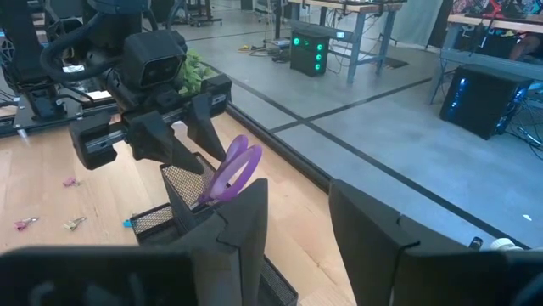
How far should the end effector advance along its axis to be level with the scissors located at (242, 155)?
about 16.0 cm
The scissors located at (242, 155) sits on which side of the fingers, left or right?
left
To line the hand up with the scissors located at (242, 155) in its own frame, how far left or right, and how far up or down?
4.0 cm to the left, 4.3 cm down
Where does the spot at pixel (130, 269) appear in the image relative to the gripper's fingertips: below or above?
below
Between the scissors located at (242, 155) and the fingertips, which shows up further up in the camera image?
the scissors located at (242, 155)
